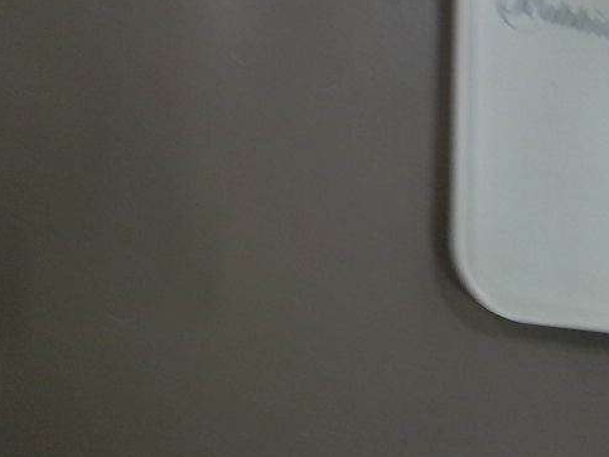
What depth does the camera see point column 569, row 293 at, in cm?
It's 30.8 cm away.
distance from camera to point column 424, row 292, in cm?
About 28.6 cm from the camera.
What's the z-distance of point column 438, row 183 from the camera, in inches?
Depth: 11.8 in.
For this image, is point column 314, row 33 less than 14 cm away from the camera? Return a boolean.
false
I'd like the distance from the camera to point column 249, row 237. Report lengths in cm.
I'd estimate 26.5 cm.
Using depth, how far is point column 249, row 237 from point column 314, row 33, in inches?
Around 4.3 in, point to point.
